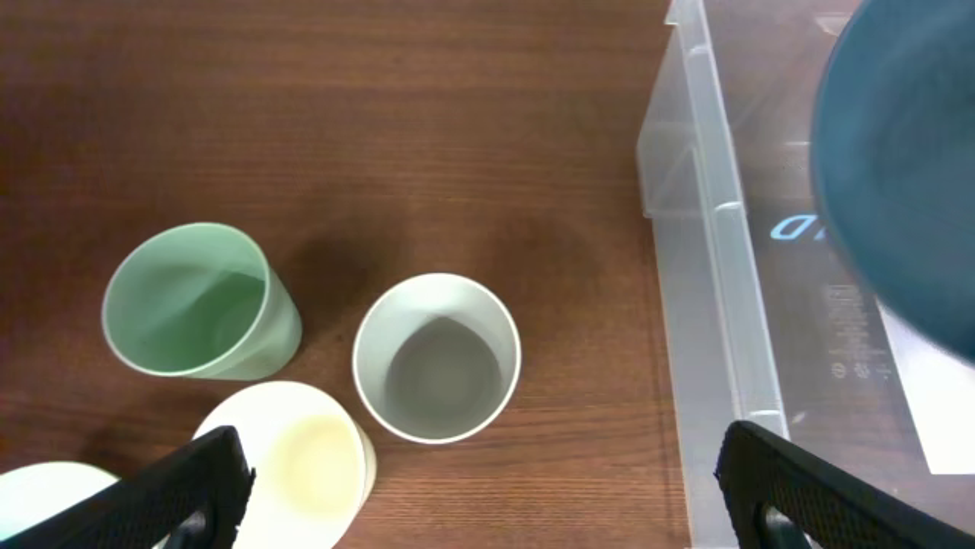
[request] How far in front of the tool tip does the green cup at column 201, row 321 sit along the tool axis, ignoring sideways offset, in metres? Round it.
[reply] 0.19 metres
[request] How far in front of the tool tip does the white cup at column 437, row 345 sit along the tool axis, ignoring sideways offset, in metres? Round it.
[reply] 0.19 metres
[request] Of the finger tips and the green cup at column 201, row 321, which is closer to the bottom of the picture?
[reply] The finger tips
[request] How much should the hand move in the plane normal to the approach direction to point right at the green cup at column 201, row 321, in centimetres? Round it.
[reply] 17 centimetres left; 8 centimetres down
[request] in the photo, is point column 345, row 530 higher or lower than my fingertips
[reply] Lower
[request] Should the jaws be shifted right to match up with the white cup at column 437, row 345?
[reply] No
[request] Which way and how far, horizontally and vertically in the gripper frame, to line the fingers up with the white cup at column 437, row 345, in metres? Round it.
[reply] 0.03 metres left; 0.10 metres down
